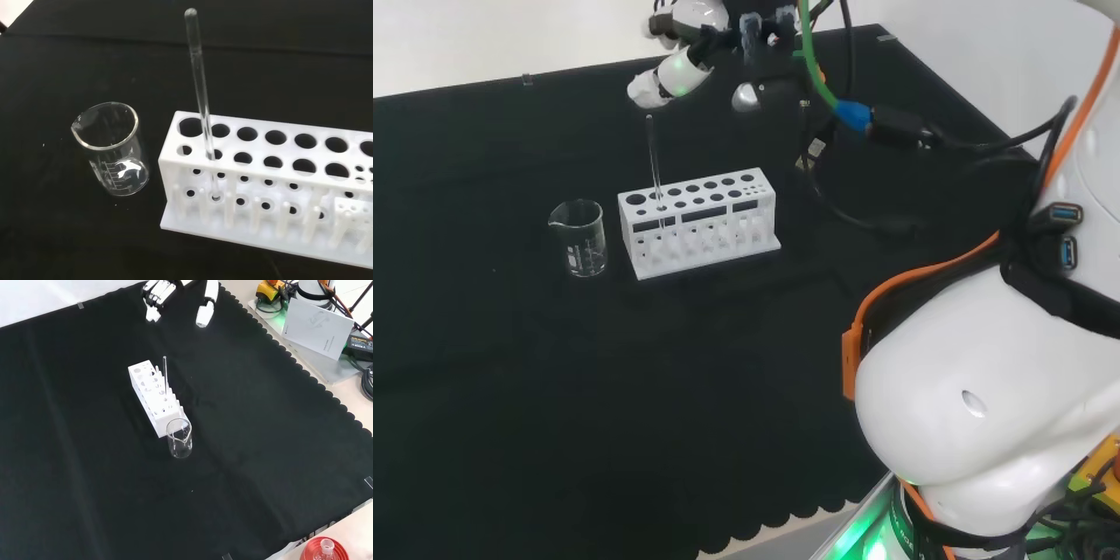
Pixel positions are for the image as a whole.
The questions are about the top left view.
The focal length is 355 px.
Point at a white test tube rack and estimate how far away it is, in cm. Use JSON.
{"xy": [265, 175], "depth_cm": 33.0}
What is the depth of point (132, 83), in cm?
55.7
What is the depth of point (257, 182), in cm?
42.2
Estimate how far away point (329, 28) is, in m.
0.605
